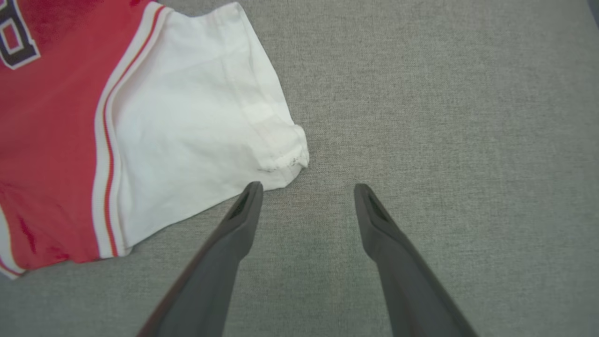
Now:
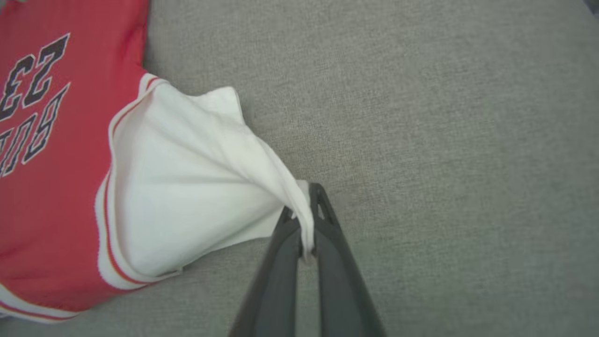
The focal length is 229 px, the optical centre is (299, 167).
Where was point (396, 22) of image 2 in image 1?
[480, 38]
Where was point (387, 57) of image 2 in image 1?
[470, 70]
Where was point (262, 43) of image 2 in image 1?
[348, 22]
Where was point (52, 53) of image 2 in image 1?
out of view
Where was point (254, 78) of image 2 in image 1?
[337, 57]
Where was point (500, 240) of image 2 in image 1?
[543, 258]
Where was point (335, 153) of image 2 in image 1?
[414, 154]
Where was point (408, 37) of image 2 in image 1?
[490, 56]
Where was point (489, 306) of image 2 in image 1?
[526, 316]
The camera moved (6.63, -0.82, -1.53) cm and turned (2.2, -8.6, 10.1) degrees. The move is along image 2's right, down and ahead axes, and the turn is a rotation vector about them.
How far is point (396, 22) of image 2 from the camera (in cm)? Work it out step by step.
Match in image 1: (480, 38)
Lens distortion: small
Without the rotation = (480, 38) rotated by (-2.2, 8.6, -10.1) degrees = (508, -3)
Shift in x = 508 − 396 = 112 px
Pixels from centre = 508 − 299 = 209 px
Depth = (focal length × move right − pixels from centre × move ahead) ÷ shift = (229 × 6.63 − 209 × (-1.53)) ÷ 112 = (1518.27 − (-319.77)) ÷ 112 = 1838.04 ÷ 112 = 16.4 cm
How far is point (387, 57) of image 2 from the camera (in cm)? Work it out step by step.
Match in image 1: (470, 70)
Lens distortion: small
Without the rotation = (470, 70) rotated by (-2.2, 8.6, -10.1) degrees = (504, 34)
Shift in x = 504 − 387 = 117 px
Pixels from centre = 504 − 299 = 205 px
Depth = (focal length × move right − pixels from centre × move ahead) ÷ shift = (229 × 6.63 − 205 × (-1.53)) ÷ 117 = (1518.27 − (-313.65)) ÷ 117 = 1831.92 ÷ 117 = 15.7 cm
